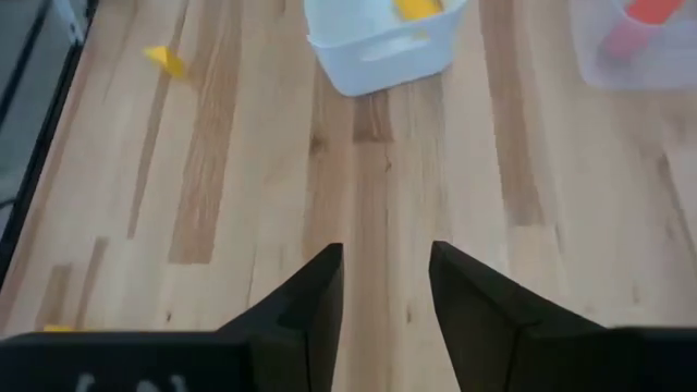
Of the point at column 101, row 174 and the point at column 564, row 260, nearest the camera position is the point at column 564, row 260.
The depth of the point at column 492, row 369 is 0.067 meters.
The distance between the lens and the point at column 491, row 122 is 0.318 meters.
Relative to the camera, the point at column 77, row 283 sits at a depth of 0.346 meters.
